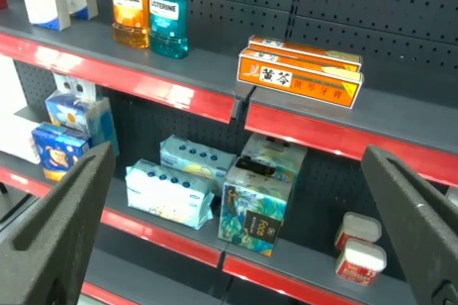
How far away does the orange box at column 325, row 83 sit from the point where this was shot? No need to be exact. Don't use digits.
Forty-nine centimetres.
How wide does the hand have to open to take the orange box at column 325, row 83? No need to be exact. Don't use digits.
Five centimetres.
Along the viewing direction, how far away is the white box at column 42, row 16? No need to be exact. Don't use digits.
Sixty-one centimetres.
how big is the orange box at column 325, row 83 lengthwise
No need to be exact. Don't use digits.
Eighteen centimetres.
